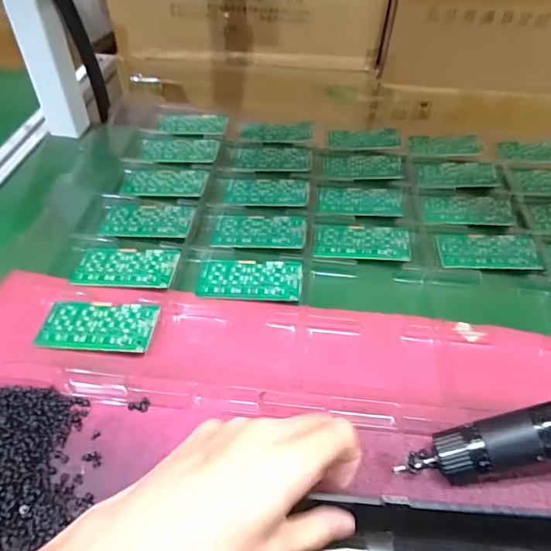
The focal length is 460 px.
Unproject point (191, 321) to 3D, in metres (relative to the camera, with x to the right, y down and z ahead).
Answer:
(-0.072, 0.040, 0.399)

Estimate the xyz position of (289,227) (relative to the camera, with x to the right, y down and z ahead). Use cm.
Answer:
(1.5, -4.9, 47.9)

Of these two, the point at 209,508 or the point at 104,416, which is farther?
the point at 104,416

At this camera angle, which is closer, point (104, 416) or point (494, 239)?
point (104, 416)

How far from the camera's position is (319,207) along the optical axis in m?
0.52

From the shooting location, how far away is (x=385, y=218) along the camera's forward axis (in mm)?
499

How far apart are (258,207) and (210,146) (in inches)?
5.02

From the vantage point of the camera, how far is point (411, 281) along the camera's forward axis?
1.462 ft

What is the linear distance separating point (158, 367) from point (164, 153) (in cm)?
31.1

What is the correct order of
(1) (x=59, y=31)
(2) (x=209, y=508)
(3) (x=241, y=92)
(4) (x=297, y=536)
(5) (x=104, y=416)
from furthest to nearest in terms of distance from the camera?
(3) (x=241, y=92), (1) (x=59, y=31), (5) (x=104, y=416), (4) (x=297, y=536), (2) (x=209, y=508)

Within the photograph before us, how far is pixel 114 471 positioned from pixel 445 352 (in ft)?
0.89

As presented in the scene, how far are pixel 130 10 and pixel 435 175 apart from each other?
2.199ft

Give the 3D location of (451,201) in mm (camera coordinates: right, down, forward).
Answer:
(199, -84, 525)

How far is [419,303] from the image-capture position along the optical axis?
44.0cm

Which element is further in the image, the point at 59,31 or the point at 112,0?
the point at 112,0

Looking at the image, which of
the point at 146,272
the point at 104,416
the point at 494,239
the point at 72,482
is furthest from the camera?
the point at 494,239

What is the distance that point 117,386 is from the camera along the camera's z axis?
354mm

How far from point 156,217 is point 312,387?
249 mm

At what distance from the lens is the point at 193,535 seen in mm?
213

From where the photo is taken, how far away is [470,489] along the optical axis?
1.033 feet

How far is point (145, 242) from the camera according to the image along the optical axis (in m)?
0.46

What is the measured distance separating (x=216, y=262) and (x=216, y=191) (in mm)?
115

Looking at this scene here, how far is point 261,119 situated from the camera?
101.6cm
